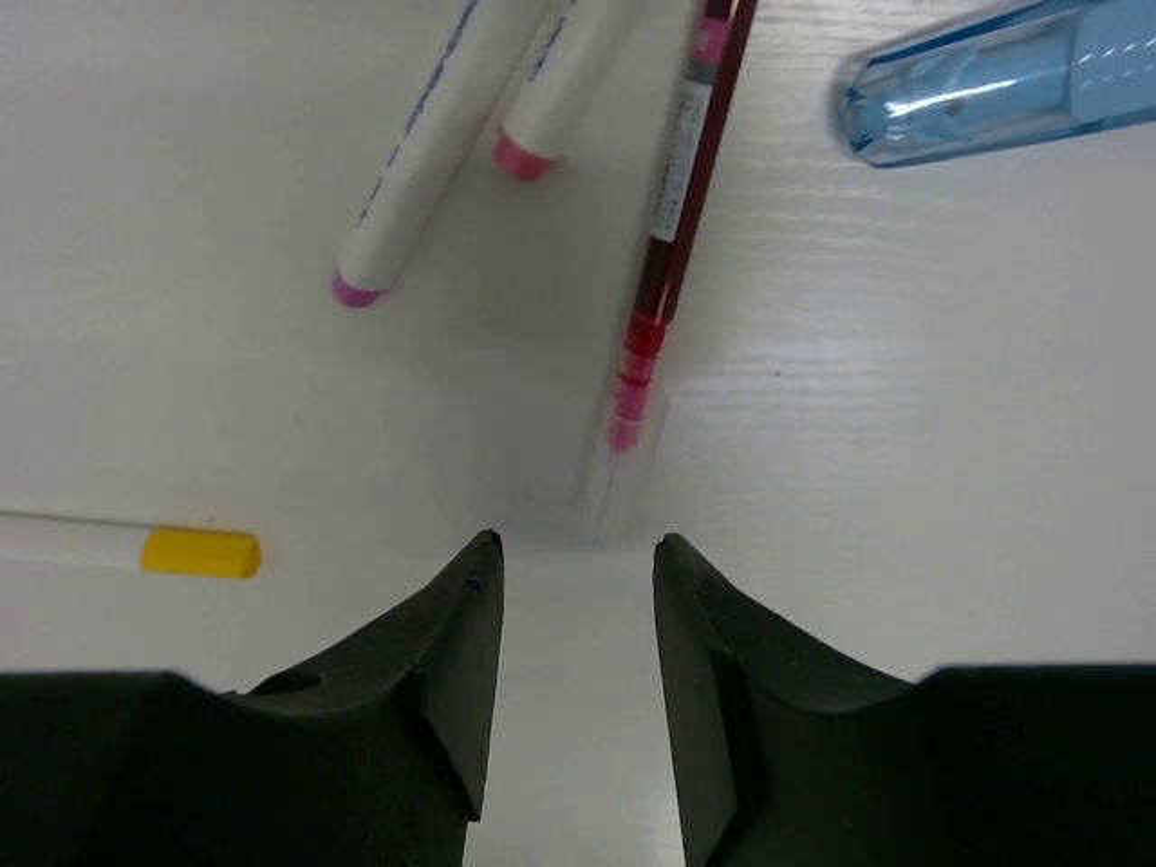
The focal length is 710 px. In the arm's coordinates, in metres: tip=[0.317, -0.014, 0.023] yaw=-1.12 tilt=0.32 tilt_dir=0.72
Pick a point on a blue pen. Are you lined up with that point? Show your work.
Blue pen: pixel (1050, 71)
Where the gripper would land: (592, 448)
Gap right in the picture ≈ 0.079 m
Gap up in the picture ≈ 0.087 m
Picture right, in the arm's axes = (cos(yaw), sin(yaw)) = (cos(-1.12), sin(-1.12)) = (0.436, -0.900)
Picture up, in the arm's axes = (-sin(yaw), cos(yaw)) = (0.900, 0.436)
Move = gap right * picture right + gap up * picture up = 0.079 * (0.436, -0.900) + 0.087 * (0.900, 0.436) = (0.113, -0.033) m
Target = tip + move = (0.317, -0.014) + (0.113, -0.033) = (0.430, -0.047) m
Distance to move = sqrt(0.113^2 + (-0.033)^2) = 0.118 m
Lined up (within 0.02 m)? 0.118 >= 0.02, so no
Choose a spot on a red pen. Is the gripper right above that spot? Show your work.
Red pen: pixel (725, 35)
Where the gripper would land: (592, 448)
Gap right in the picture ≈ 0.024 m
Gap up in the picture ≈ 0.093 m
Picture right, in the arm's axes = (cos(yaw), sin(yaw)) = (cos(-1.12), sin(-1.12)) = (0.436, -0.900)
Picture up, in the arm's axes = (-sin(yaw), cos(yaw)) = (0.900, 0.436)
Move = gap right * picture right + gap up * picture up = 0.024 * (0.436, -0.900) + 0.093 * (0.900, 0.436) = (0.094, 0.019) m
Target = tip + move = (0.317, -0.014) + (0.094, 0.019) = (0.411, 0.005) m
Distance to move = sqrt(0.094^2 + 0.019^2) = 0.096 m
Lined up (within 0.02 m)? 0.096 >= 0.02, so no
